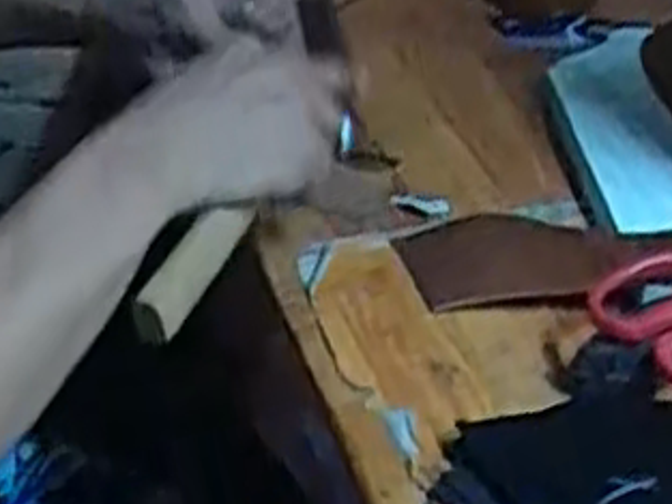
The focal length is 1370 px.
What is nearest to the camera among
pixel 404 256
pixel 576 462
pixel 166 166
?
pixel 576 462

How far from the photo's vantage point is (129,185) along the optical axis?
0.586 m

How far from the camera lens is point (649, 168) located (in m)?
0.747

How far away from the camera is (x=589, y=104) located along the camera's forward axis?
820 millimetres

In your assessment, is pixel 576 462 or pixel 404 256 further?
pixel 404 256

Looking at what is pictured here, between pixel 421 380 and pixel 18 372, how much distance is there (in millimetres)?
181

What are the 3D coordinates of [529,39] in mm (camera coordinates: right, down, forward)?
(126, -138, 901)

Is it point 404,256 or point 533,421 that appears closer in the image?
point 533,421

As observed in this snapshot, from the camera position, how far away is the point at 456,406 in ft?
1.957

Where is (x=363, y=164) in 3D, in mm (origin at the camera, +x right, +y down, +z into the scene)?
(15, -48, 761)

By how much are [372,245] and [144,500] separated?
357mm

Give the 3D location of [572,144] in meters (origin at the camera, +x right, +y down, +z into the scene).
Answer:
(0.138, -0.062, 0.805)

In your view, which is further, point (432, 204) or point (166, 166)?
point (432, 204)

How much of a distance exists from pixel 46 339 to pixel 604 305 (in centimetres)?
24.2

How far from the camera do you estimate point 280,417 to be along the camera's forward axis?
3.104ft

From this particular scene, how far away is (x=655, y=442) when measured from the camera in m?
0.528

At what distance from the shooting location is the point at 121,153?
60.1 cm

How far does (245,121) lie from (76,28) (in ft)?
1.020

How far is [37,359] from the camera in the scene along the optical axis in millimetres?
525

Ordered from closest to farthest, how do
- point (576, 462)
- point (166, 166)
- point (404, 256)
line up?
point (576, 462), point (166, 166), point (404, 256)

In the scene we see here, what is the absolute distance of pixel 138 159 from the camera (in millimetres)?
597

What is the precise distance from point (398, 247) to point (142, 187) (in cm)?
16.0

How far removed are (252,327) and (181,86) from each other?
31.2 centimetres
